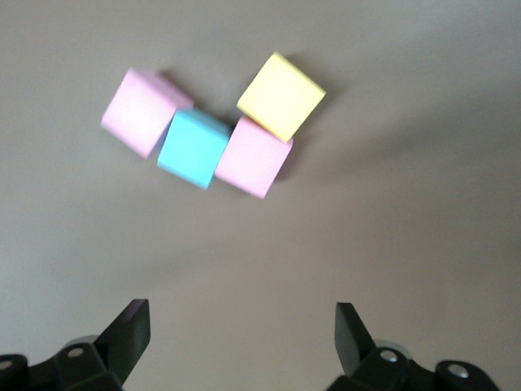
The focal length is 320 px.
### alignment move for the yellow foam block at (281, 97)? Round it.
1 in right / 6 in up

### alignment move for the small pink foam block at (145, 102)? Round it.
4 in left / 6 in up

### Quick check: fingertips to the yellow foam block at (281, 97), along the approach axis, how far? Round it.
6 in

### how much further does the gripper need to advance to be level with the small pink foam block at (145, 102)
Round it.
7 in

